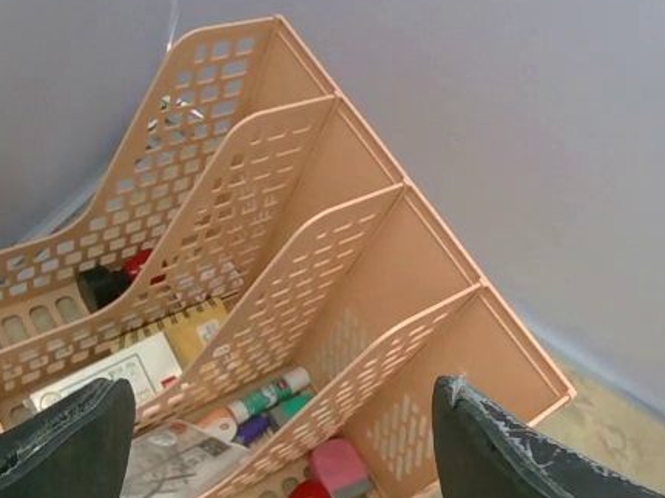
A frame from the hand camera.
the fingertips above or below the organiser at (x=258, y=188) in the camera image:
below
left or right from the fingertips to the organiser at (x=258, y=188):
left
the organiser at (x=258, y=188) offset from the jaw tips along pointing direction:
12 inches
